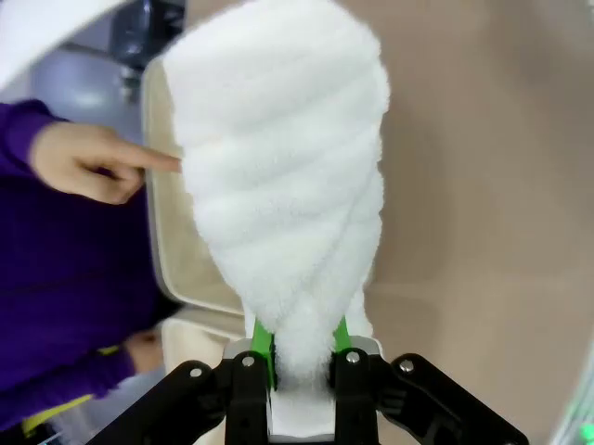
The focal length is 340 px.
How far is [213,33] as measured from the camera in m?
0.08

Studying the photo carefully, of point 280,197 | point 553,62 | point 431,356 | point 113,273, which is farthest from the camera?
point 113,273

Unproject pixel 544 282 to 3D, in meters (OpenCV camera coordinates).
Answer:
(0.290, 0.064, 0.315)

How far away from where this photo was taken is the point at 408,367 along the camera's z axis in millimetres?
98

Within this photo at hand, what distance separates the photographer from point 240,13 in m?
0.08

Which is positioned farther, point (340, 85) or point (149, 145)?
point (149, 145)

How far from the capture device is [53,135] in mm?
262

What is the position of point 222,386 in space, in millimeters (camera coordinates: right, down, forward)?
(-24, 50, 97)

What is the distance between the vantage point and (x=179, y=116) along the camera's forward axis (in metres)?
0.10

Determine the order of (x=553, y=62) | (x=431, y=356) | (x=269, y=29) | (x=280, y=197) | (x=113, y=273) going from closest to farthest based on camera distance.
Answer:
(x=269, y=29)
(x=280, y=197)
(x=553, y=62)
(x=431, y=356)
(x=113, y=273)

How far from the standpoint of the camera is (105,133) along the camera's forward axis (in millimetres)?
269

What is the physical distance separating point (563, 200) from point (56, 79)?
2585mm

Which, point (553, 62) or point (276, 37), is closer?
point (276, 37)

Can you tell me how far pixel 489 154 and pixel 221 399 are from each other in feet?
1.18

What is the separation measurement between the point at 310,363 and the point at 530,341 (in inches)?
14.42

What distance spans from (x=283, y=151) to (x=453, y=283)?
1.103 feet

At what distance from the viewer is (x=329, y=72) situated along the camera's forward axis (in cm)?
9.1

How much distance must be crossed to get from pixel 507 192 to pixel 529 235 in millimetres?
56

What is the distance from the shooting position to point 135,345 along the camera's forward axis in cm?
59.6

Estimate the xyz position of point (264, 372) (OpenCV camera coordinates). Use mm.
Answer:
(-10, 45, 99)

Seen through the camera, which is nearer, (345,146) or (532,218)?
(345,146)

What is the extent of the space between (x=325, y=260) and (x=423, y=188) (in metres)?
0.29

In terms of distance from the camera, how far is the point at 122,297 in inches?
21.41
